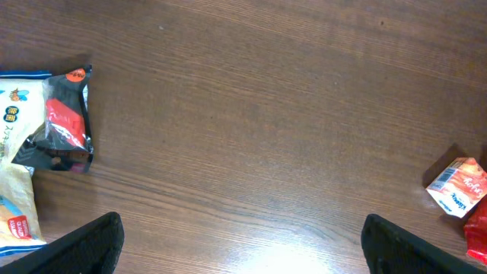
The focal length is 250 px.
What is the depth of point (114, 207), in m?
0.329
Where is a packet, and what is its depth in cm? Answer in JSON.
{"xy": [457, 189], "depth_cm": 35.9}
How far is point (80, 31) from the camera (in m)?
0.328
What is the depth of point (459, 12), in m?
0.391
